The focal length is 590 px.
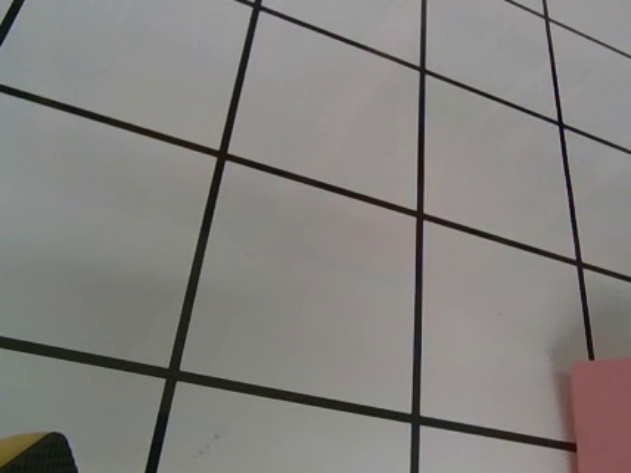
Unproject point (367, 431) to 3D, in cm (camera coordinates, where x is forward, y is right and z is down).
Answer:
(22.7, 2.1, 7.7)

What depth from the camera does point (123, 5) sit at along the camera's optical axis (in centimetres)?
28.1

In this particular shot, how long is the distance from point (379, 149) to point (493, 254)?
0.078 metres

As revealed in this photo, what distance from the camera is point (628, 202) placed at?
13.77 inches

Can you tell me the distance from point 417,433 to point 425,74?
0.202 m

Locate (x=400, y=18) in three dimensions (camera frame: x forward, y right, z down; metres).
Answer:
(0.349, 0.051, -0.131)

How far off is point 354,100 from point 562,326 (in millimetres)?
157

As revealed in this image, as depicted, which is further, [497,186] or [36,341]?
[497,186]

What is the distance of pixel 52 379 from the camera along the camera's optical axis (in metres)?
0.198

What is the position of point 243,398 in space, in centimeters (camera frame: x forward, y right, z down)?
(21.7, -2.6, 6.0)

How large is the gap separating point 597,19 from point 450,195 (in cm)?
24.7

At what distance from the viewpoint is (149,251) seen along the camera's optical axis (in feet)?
0.756

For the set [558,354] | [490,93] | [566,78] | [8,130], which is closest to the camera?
[8,130]

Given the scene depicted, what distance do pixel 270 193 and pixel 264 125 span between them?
37mm

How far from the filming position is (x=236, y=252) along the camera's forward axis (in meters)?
0.243

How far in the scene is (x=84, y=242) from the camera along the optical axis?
0.733 ft

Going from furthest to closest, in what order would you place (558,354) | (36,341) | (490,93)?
(490,93) → (558,354) → (36,341)

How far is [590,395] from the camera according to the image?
0.841 ft

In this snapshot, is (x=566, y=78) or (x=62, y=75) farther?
(x=566, y=78)

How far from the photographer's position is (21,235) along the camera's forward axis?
216mm

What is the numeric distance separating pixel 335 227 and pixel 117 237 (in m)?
0.093

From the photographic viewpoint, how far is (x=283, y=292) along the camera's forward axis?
0.242 meters

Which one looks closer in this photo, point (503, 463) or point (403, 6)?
point (503, 463)
